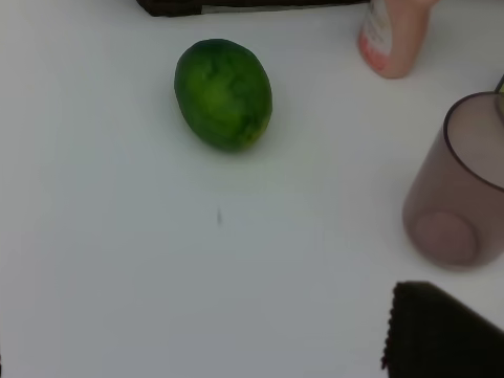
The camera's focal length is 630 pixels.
The cup lies to the gripper's right.
The lateral shift required before the jaws line up with the pink bottle is 155 millimeters right.
The green fruit appears at a camera distance of 421 millimeters.
Measured against the claw, the green fruit lies right.
